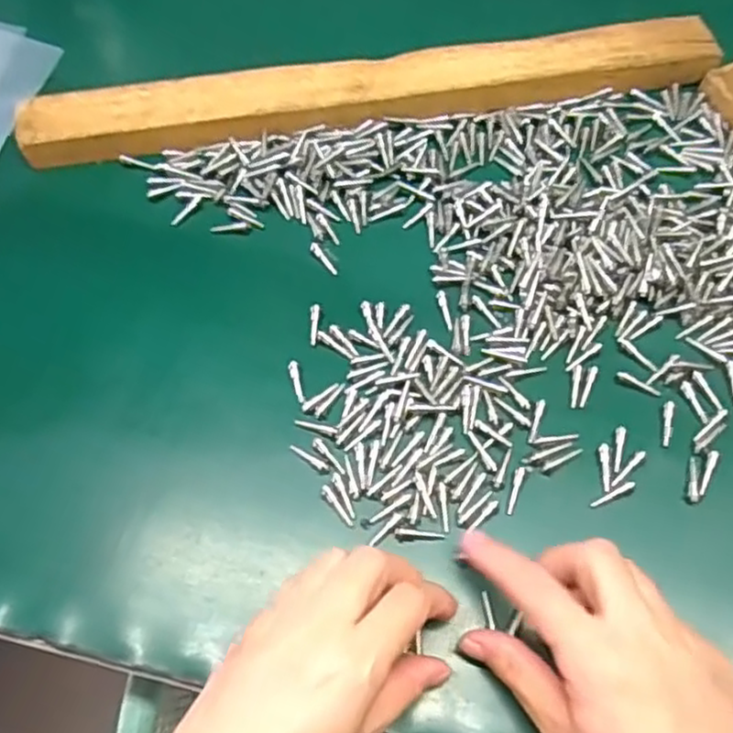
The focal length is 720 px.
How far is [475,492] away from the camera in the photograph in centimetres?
36.4

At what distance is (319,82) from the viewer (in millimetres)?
457

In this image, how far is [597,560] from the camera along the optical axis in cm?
30.6

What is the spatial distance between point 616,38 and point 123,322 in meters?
0.361

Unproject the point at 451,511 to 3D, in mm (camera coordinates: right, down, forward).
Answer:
(43, 73, 362)

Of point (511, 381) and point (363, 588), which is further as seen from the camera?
point (511, 381)

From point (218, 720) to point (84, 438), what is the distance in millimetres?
173

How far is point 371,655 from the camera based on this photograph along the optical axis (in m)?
0.278

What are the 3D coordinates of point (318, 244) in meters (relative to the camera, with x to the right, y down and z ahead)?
(-0.029, -0.073, 0.432)

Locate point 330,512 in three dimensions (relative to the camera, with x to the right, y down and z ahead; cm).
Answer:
(-1.8, 7.4, 36.3)

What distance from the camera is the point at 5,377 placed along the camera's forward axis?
395 mm

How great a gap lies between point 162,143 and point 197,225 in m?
0.068

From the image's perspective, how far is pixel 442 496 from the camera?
1.194ft

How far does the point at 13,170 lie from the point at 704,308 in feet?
1.403

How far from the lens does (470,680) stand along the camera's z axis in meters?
0.332

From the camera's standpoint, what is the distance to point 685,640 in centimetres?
28.9

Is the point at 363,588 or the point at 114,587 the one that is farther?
the point at 114,587

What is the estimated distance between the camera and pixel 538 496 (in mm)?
366

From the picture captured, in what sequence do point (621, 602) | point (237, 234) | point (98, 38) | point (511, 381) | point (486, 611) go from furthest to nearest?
1. point (98, 38)
2. point (237, 234)
3. point (511, 381)
4. point (486, 611)
5. point (621, 602)

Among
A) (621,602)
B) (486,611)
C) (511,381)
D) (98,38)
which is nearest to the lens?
(621,602)

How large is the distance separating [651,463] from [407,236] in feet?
0.622

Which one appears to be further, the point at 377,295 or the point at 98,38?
the point at 98,38

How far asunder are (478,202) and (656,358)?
139mm
